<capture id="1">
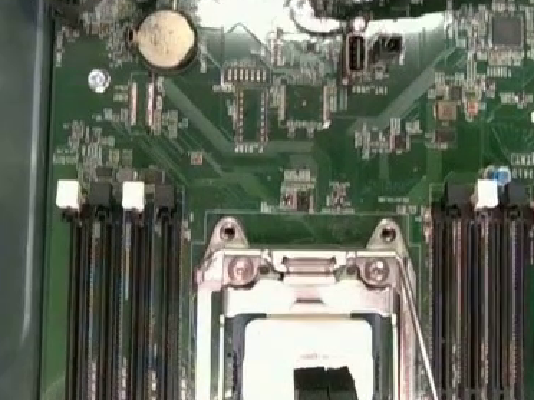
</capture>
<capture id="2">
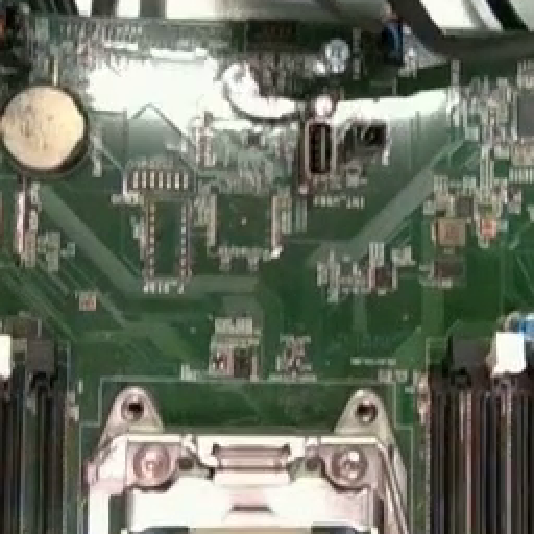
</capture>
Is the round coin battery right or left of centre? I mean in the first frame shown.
left
